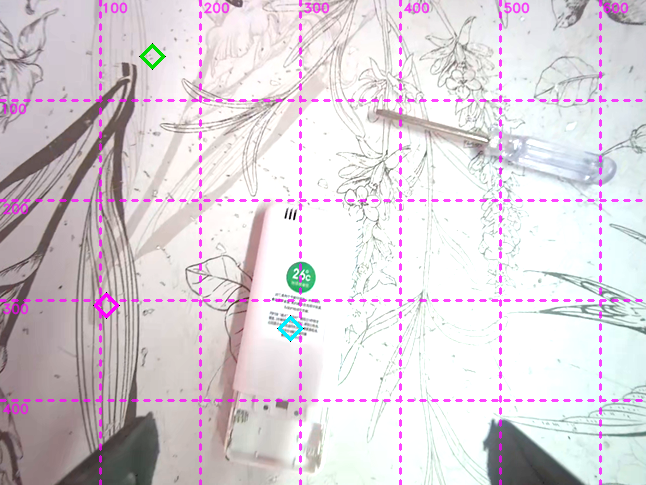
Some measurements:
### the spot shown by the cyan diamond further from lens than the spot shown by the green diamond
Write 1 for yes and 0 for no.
0

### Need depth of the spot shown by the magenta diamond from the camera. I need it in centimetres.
19.2

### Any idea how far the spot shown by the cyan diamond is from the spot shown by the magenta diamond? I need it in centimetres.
10.8

